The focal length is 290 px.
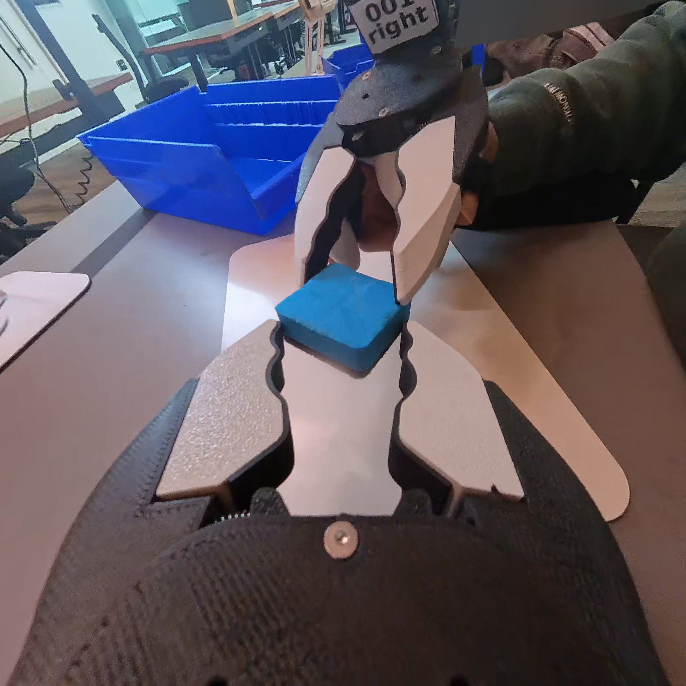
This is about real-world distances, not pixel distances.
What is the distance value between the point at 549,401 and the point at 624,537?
70 millimetres

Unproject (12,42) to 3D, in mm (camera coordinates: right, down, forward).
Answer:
(-3786, -3443, 3296)

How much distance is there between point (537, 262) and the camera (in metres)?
0.25

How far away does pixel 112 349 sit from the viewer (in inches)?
10.63

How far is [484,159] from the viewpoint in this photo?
0.20m

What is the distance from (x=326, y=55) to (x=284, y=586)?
189.18 inches

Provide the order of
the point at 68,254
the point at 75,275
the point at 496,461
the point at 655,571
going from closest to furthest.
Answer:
the point at 496,461 → the point at 655,571 → the point at 75,275 → the point at 68,254

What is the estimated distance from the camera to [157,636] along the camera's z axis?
4.0 centimetres

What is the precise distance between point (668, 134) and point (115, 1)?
6.81 m

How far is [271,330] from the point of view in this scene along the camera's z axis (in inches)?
4.56

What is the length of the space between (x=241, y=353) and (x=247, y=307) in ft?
0.61

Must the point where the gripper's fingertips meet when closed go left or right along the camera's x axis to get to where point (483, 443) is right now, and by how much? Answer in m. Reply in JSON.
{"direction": "right", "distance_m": 0.035}

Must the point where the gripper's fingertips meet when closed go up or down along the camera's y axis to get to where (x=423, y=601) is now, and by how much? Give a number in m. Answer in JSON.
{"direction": "down", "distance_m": 0.048}

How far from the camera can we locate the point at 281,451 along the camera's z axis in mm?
71

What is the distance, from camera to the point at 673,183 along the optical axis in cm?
137.7

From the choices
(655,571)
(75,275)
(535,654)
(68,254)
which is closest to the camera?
(535,654)

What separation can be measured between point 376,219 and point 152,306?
0.25m

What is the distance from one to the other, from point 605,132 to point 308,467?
1.115 feet

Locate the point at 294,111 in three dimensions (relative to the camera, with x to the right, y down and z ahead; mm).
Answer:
(-69, -330, 410)

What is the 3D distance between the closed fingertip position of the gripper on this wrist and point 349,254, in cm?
7.1

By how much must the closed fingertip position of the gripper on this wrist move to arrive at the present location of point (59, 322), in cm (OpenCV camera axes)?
(-30.4, -1.3, 16.5)

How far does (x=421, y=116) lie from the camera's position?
15.0 centimetres

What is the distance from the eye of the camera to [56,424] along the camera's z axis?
0.747 ft

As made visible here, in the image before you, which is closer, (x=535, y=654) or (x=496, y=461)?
(x=535, y=654)

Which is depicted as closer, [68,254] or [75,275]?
[75,275]

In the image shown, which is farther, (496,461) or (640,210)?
(640,210)

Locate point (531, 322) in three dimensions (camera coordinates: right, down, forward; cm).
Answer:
(14.1, -1.5, 21.5)
